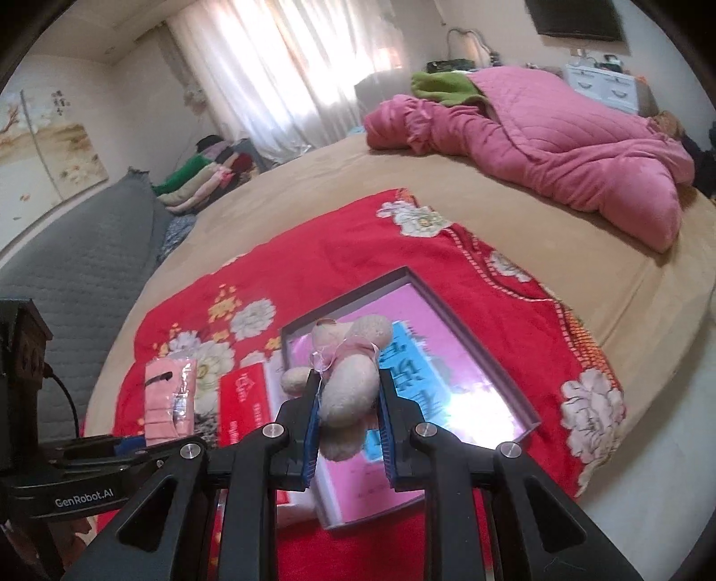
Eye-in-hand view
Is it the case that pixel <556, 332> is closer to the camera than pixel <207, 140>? yes
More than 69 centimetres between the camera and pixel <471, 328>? no
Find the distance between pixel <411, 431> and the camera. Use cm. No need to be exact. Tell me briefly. The photo places pixel <411, 431> at a depth of 8 centimetres.
